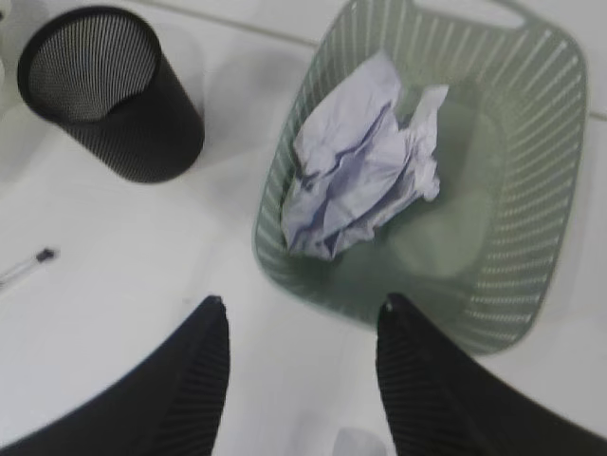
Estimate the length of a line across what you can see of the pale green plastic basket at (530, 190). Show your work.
Real size ≈ 16.1 cm
Opposite edges: (287, 118), (572, 202)
Size in the image = √((572 − 287)² + (202 − 118)²) = 297 px
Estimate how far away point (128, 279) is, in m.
0.33
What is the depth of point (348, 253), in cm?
32.7
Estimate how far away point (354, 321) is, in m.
0.25
